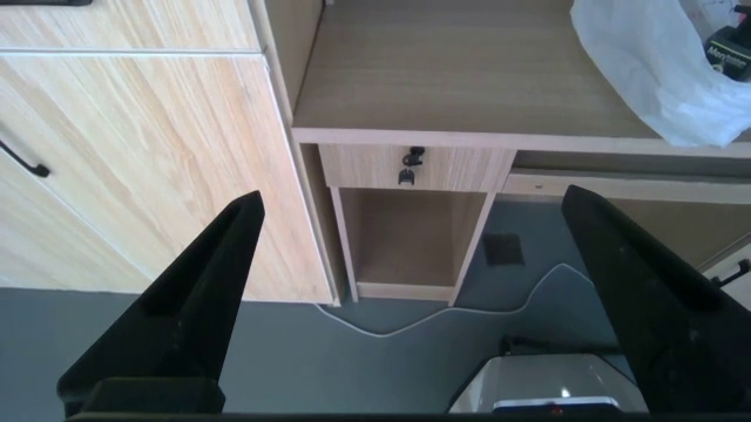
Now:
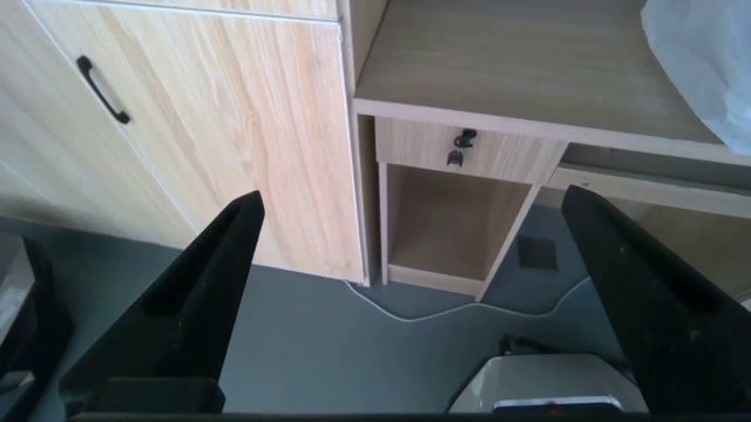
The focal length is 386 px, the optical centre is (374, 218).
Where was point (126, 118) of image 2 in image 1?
[45, 171]
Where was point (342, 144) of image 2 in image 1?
[287, 174]
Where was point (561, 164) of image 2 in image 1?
[512, 170]
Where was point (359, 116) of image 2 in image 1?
[302, 145]
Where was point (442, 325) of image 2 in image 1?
[419, 335]
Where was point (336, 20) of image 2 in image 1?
[259, 51]
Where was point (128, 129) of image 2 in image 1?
[50, 182]
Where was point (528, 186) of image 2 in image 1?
[484, 195]
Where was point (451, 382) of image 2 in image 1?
[433, 393]
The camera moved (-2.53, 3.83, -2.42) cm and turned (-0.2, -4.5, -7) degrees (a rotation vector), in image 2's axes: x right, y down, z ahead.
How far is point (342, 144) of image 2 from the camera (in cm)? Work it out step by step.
Same point in image 1: (287, 174)
Lens distortion: small
With the camera's turn undone = (287, 174) rotated by (0.2, 4.5, 7) degrees = (324, 165)
Parallax in y = 165 - 144 = 21 px
Pixels from centre = 165 - 218 = -53 px
Depth = (focal length * move down - pixels from centre * move ahead) / parallax = (386 * 3.83 - (-53) * (-2.42)) / 21 = (1478.38 - 128.26) / 21 = 1350.12 / 21 = 64.3 cm
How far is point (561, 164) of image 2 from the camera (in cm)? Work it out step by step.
Same point in image 1: (512, 170)
Lens distortion: small
With the camera's turn undone = (512, 170) rotated by (0.2, 4.5, 7) degrees = (552, 187)
Parallax in y = 187 - 164 = 23 px
Pixels from centre = 187 - 218 = -31 px
Depth = (focal length * move down - pixels from centre * move ahead) / parallax = (386 * 3.83 - (-31) * (-2.42)) / 23 = (1478.38 - 75.02) / 23 = 1403.36 / 23 = 61.0 cm
